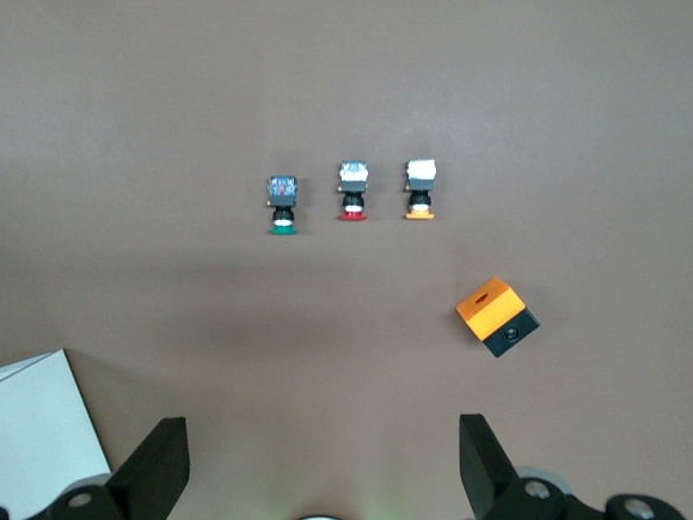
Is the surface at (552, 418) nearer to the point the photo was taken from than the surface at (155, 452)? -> nope
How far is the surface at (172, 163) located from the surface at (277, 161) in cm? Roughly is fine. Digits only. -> 15
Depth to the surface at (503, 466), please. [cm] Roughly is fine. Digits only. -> 12
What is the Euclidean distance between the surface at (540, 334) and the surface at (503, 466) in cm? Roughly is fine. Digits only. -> 60
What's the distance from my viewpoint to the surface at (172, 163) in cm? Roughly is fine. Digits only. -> 65
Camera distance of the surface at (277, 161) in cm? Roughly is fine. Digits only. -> 64
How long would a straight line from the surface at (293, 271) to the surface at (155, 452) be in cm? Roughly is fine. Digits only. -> 54
